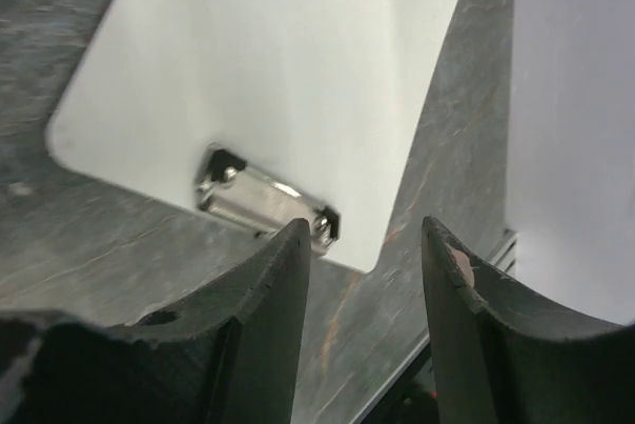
(1) How far are the tips of the gripper jaws from the smooth white clipboard located at <265, 47>?
Solution: about 11 cm
(2) how far do I still have to push forward to be even with the metal clip located at <243, 197>
Solution: about 5 cm
(3) Is the metal clip located at <243, 197> located on the left relative to the gripper in this image? (yes/no)
Solution: yes
